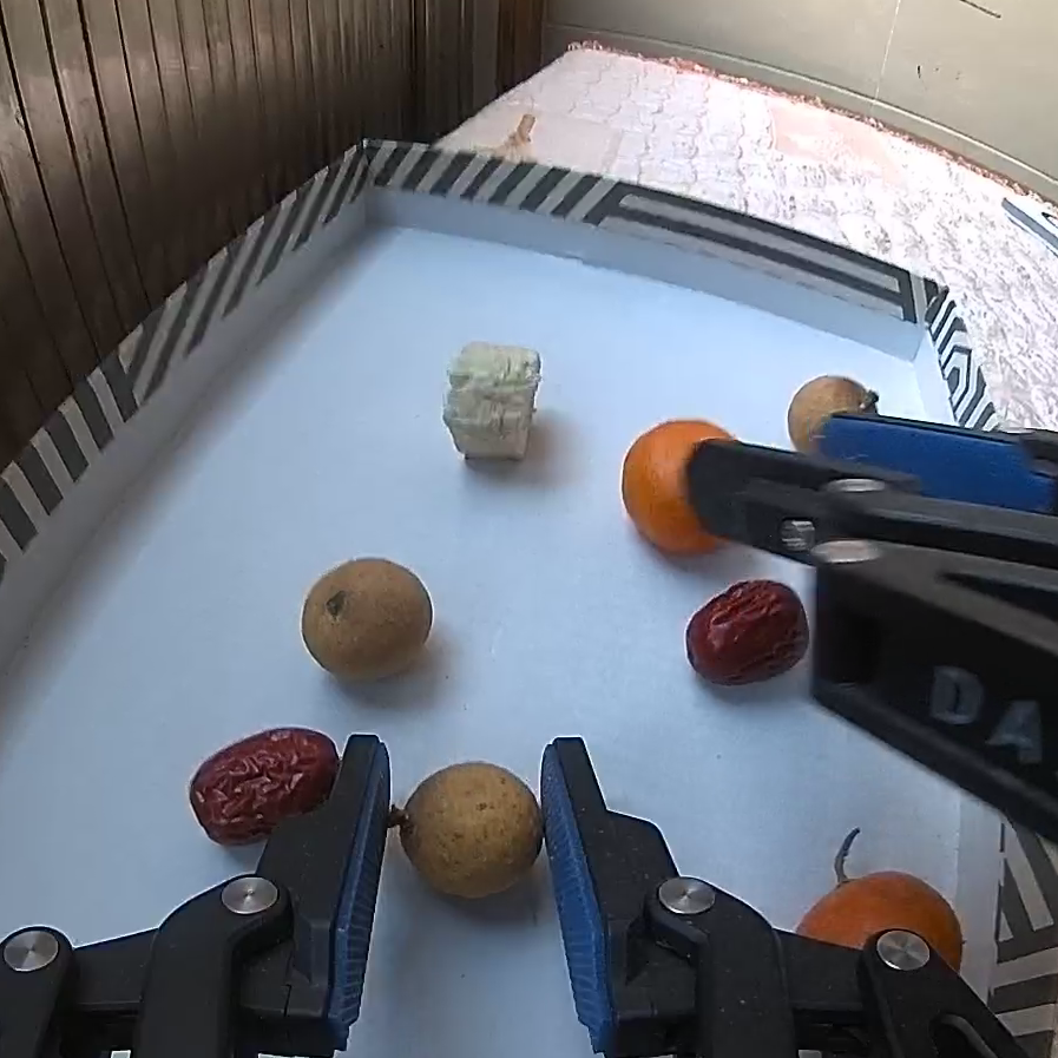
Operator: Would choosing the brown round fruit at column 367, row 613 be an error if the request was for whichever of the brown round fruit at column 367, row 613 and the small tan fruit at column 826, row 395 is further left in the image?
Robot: no
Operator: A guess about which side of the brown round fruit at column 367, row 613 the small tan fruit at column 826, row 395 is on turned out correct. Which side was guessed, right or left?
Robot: right
